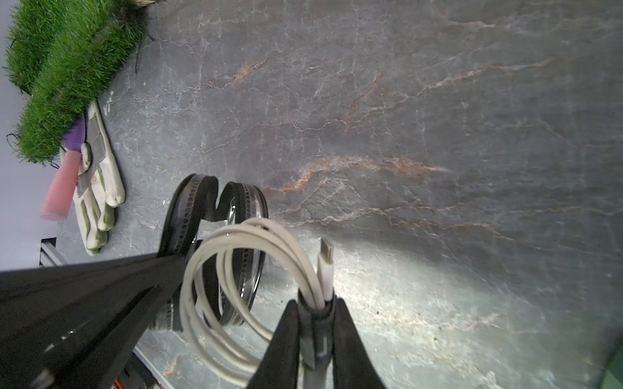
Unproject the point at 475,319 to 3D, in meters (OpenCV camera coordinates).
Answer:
(0.096, 0.072, 0.129)

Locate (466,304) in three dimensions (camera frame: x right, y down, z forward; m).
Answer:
(0.092, 0.064, 0.130)

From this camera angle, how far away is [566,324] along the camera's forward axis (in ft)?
0.367

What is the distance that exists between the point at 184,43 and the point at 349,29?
0.635ft

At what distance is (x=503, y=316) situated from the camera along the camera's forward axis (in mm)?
123

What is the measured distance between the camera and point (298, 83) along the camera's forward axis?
0.179m

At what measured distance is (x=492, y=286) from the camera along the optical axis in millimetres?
125

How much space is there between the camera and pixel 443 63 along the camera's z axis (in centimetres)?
13.4

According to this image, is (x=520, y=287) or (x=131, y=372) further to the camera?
(x=131, y=372)

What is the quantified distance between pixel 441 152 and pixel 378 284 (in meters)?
0.091

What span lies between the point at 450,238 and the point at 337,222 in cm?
7.3

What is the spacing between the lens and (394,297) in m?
0.148

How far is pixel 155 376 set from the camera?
0.275 meters

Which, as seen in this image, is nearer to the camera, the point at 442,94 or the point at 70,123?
the point at 442,94

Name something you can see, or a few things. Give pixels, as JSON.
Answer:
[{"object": "white cable coil", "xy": [243, 227]}]

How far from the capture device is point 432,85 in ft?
0.449

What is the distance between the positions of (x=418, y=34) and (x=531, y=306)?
162mm

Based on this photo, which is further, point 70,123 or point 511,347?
point 70,123
